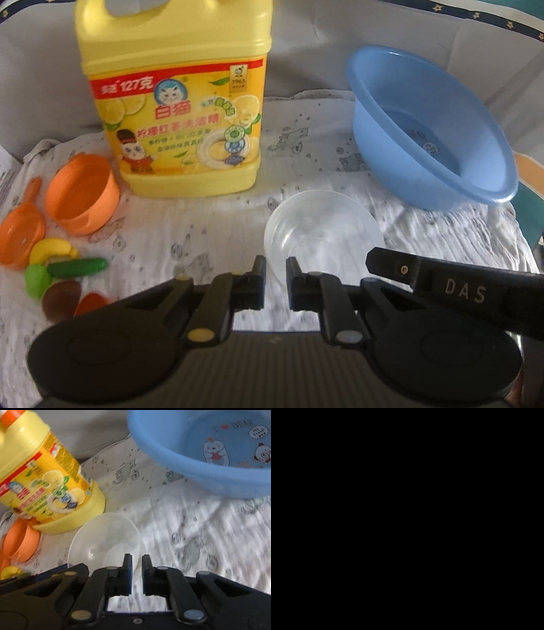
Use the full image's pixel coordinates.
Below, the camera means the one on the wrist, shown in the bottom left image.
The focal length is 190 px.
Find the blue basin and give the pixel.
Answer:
[233,425]

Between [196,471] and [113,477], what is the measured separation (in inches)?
7.56

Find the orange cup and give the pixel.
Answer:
(21, 541)

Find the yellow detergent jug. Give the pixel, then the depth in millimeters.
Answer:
(31,477), 216 millimeters

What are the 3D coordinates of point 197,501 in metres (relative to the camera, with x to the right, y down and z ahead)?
(0.078, -0.023, 0.234)

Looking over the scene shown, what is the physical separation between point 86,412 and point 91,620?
1.147 feet

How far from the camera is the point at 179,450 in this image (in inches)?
10.67

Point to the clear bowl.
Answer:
(104, 543)

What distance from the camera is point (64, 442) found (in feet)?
1.121

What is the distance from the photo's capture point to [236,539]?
0.190 meters

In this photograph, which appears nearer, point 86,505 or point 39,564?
point 86,505

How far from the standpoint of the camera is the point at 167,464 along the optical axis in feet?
0.529

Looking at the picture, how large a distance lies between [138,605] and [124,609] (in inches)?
0.72

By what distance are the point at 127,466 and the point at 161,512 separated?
0.105m

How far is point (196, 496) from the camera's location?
0.238m

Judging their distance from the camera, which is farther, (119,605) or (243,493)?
(119,605)

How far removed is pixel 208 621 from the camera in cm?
5.2

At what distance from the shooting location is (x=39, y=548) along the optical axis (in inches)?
13.18

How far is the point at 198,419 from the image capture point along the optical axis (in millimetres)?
288

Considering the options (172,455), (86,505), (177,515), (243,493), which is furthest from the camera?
(86,505)

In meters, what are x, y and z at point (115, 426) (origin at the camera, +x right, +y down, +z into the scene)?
(-0.037, -0.171, 0.322)
